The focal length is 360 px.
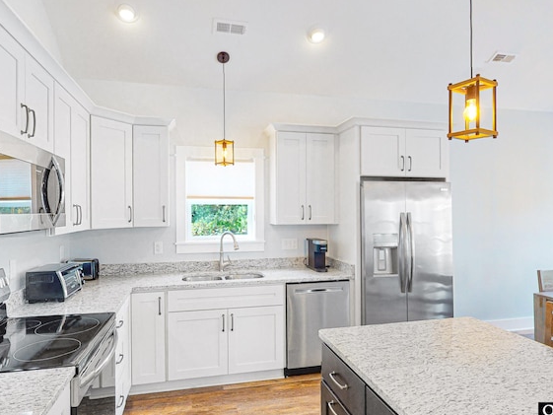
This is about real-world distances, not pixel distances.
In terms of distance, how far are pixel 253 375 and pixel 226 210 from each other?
1646 millimetres

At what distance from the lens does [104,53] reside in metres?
3.18

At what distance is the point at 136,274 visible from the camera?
3486 millimetres

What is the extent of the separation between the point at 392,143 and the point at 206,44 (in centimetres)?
195

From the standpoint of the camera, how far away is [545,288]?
125 inches

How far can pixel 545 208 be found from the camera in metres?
4.61

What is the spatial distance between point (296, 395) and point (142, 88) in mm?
3195

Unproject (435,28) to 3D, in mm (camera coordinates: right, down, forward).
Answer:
(1430, -1618, 3235)

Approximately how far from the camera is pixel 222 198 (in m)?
3.82

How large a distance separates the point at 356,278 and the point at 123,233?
229 centimetres

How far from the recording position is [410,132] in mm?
3480

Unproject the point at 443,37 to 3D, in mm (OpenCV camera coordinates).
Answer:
(1555, -1585, 3354)

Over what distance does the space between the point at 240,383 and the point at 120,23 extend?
10.6ft

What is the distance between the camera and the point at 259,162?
12.6 feet

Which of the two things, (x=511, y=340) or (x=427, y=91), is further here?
(x=427, y=91)

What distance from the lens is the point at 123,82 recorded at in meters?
3.50

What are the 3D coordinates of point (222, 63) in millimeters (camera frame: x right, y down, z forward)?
(-518, -1371, 3392)

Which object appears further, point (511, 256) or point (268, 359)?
point (511, 256)

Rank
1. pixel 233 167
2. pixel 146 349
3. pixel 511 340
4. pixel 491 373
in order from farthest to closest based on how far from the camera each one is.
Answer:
pixel 233 167 → pixel 146 349 → pixel 511 340 → pixel 491 373

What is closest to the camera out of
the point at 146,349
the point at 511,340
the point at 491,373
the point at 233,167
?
the point at 491,373

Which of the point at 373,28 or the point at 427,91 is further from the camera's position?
the point at 427,91

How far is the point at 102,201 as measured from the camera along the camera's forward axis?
118 inches

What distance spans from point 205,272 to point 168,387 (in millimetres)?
1084
